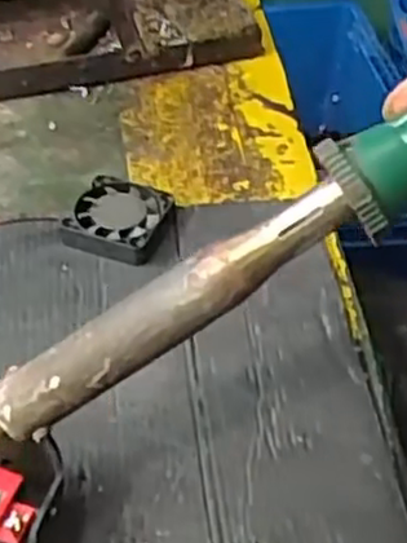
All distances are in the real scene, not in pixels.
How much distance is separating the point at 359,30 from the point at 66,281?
993 mm

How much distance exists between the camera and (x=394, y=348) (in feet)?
1.363

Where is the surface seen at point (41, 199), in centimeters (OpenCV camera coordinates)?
(-7.5, -3.3, 40.7)

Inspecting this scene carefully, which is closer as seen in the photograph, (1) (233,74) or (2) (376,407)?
(2) (376,407)

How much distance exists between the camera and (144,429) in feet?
1.056

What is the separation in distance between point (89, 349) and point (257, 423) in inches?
3.69

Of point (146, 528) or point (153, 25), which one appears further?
point (153, 25)

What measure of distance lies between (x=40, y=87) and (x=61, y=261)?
4.93 inches

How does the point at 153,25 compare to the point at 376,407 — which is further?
the point at 153,25

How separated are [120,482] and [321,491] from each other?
0.070 m

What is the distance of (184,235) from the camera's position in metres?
0.388

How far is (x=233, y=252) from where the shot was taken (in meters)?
0.251

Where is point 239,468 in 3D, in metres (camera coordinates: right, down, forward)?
(0.013, 0.071, 0.313)

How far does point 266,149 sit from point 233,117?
0.031 metres

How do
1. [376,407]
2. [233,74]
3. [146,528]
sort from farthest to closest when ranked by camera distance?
[233,74] → [376,407] → [146,528]

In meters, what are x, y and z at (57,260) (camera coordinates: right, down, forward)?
(-0.063, -0.005, 0.378)

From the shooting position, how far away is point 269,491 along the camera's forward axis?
1.002 ft

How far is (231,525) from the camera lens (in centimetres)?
29.6

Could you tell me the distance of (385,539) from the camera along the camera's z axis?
29.1 cm

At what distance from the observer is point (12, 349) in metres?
0.346

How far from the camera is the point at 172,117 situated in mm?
451

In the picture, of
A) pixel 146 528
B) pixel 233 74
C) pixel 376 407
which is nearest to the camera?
pixel 146 528

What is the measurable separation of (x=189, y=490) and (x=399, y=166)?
13.6cm
